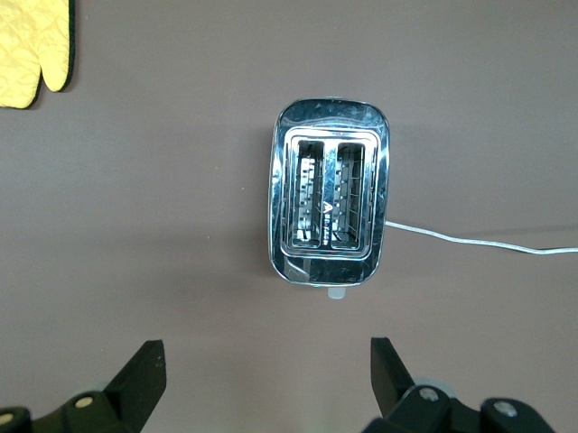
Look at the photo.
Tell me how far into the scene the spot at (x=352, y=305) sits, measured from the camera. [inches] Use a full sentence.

The spot at (x=352, y=305) lies at roughly 25.9 in from the camera.

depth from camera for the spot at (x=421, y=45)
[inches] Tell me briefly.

The spot at (x=421, y=45) is at a depth of 23.9 in.

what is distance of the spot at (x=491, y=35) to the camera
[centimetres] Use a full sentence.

The spot at (x=491, y=35) appears at a camera distance of 60.3 cm.

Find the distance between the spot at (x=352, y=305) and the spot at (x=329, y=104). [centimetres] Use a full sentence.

The direct distance between the spot at (x=352, y=305) and the spot at (x=329, y=104) works out to 38.2 cm.

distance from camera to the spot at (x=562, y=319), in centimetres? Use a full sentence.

Relative to the camera, the spot at (x=562, y=319) sits at a depth of 65.4 cm.

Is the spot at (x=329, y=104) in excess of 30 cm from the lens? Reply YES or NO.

YES

